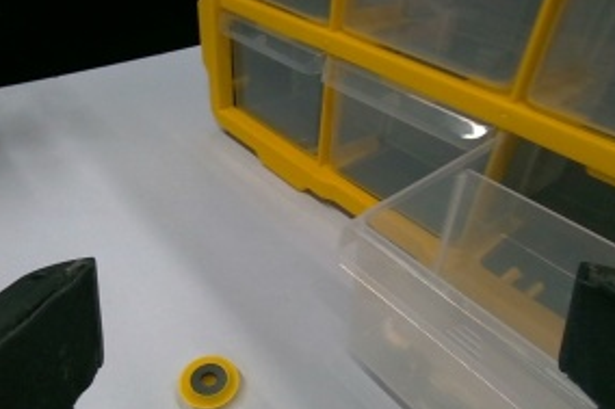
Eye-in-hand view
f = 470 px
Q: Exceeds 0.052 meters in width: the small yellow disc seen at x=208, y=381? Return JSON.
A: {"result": false}
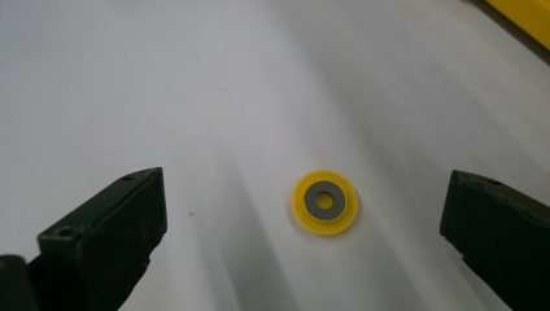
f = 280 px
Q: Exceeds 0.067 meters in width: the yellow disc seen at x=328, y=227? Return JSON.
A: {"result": false}
